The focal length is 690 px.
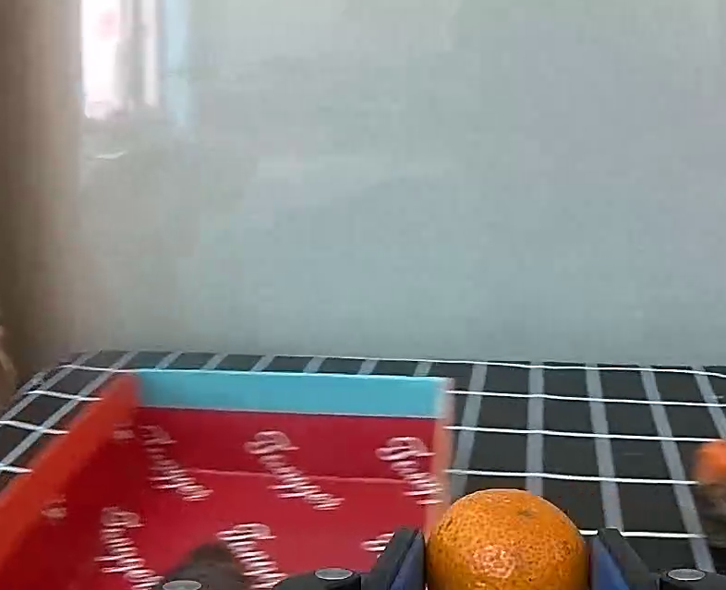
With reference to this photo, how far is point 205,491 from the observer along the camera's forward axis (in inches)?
13.44

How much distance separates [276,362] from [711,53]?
1.289 feet

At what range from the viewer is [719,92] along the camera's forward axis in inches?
17.25

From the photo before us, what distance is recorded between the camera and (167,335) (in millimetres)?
590

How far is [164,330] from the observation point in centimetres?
58.9

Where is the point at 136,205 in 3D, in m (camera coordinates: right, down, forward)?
(-0.195, -0.078, 0.563)

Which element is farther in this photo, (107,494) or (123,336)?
(123,336)

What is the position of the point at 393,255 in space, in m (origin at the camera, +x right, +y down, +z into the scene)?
(0.022, -0.030, 0.527)

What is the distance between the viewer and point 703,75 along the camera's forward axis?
1.436 feet

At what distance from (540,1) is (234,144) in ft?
0.832

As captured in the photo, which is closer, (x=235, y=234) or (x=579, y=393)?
(x=579, y=393)

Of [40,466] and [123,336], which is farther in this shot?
[123,336]

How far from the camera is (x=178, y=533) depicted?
310 mm

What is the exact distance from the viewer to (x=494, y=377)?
18.37 inches

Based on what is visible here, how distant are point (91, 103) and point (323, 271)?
10.01 inches

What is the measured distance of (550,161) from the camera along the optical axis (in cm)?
48.1

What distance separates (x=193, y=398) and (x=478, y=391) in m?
0.192
